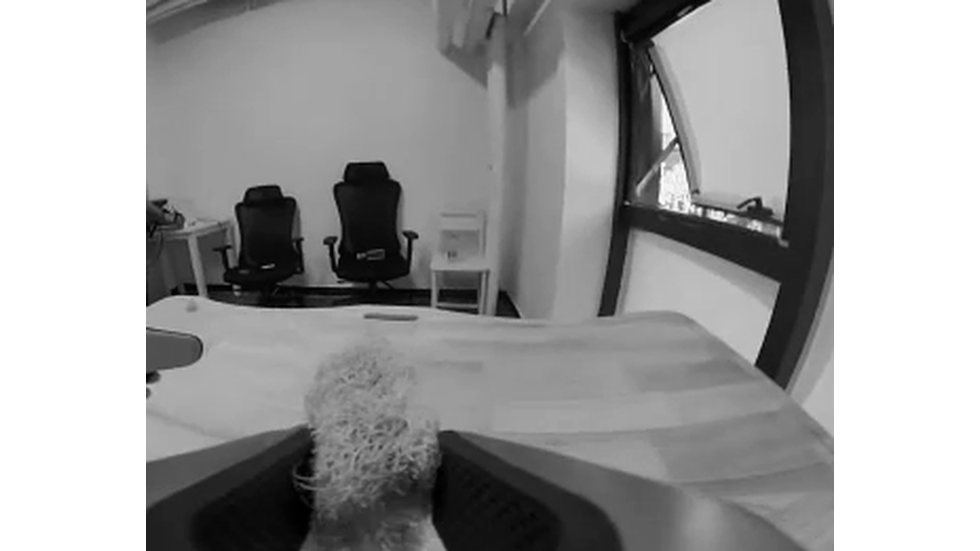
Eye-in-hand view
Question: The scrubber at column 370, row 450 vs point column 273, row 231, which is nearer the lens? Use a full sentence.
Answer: Between the scrubber at column 370, row 450 and point column 273, row 231, the one that comes first in depth is the scrubber at column 370, row 450.

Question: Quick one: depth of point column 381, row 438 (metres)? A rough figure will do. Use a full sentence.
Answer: In camera coordinates, point column 381, row 438 has a depth of 0.1 m.

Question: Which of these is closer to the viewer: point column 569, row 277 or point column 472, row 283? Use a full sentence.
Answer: Of the two, point column 569, row 277 and point column 472, row 283, the one nearest the camera is point column 569, row 277.

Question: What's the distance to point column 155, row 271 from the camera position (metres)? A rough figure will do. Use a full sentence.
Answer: The camera sees point column 155, row 271 at a depth of 1.8 m.

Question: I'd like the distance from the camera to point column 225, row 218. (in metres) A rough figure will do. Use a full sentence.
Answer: The depth of point column 225, row 218 is 2.1 m.

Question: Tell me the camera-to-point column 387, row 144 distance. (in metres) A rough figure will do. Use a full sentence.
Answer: From the viewpoint of this photo, point column 387, row 144 is 2.3 m away.

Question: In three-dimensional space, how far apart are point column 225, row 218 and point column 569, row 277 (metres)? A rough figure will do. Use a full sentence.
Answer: Taking depth into account, point column 225, row 218 and point column 569, row 277 are 2.8 m apart.

